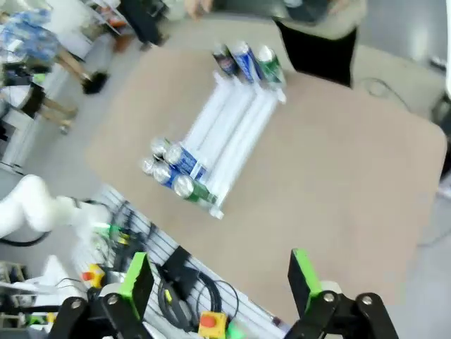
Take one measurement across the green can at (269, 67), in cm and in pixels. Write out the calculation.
Real span ≈ 5.1 cm
Opposite edges: (261, 71), (279, 63)
Span in pixels = √((279 - 261)² + (71 - 63)²) = 20 px
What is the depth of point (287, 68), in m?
1.739
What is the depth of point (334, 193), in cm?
56.2
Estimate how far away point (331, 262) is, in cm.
51.8
